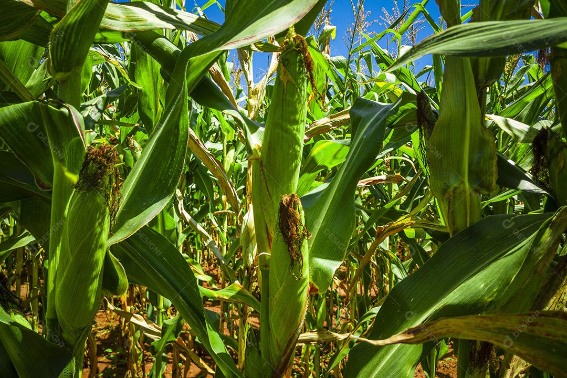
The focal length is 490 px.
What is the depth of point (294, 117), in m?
0.593
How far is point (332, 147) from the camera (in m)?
0.856
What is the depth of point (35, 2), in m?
0.568
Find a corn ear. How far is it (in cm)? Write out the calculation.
Location: (283, 133)
Opposite edges: (269, 238), (300, 35)
Apparent span = √((300 − 269)² + (238 − 35)²) = 205 px
Physical span ≈ 25.1 cm
Depth = focal length × physical span ÷ apparent span = 490 × 25.1 ÷ 205 = 60.0 cm
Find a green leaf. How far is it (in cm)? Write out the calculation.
Location: (342, 192)
Opposite edges: (311, 281), (376, 102)
Apparent span = √((376 − 311)² + (281 − 102)²) = 190 px
Physical span ≈ 27.8 cm
Depth = focal length × physical span ÷ apparent span = 490 × 27.8 ÷ 190 = 71.7 cm
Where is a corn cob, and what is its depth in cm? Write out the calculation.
Location: (85, 245)
Opposite edges: (69, 346), (103, 145)
Apparent span = √((103 − 69)² + (346 − 145)²) = 204 px
Physical span ≈ 22.2 cm
Depth = focal length × physical span ÷ apparent span = 490 × 22.2 ÷ 204 = 53.3 cm
